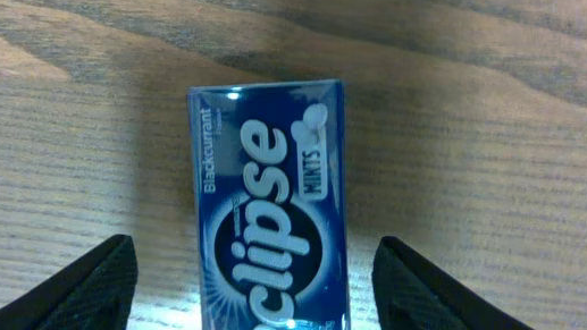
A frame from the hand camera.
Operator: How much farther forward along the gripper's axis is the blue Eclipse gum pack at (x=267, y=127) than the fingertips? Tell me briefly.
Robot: About 7 mm along the axis.
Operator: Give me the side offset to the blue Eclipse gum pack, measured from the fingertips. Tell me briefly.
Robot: 5 mm to the right.
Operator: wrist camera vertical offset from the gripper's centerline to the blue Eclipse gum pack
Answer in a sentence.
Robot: It's 34 mm up.
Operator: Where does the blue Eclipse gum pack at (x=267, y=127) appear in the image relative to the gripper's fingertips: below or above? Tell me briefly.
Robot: In the image, the blue Eclipse gum pack at (x=267, y=127) is above the gripper's fingertips.
